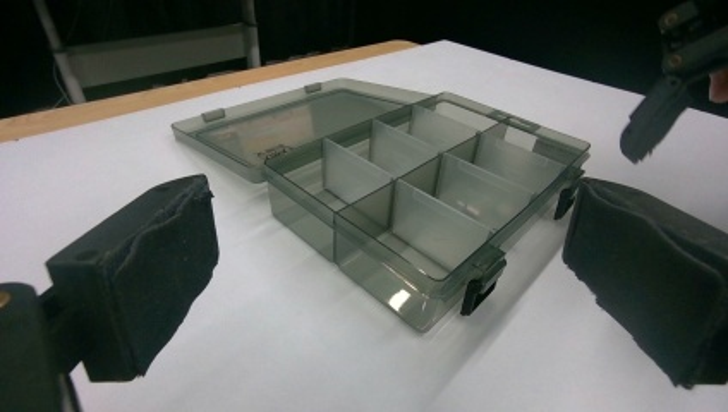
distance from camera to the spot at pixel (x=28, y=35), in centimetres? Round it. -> around 132 centimetres
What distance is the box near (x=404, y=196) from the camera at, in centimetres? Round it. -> around 22 centimetres
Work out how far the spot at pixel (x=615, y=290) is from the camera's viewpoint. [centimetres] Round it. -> around 7 centimetres
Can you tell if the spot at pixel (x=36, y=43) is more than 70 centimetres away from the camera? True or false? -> true
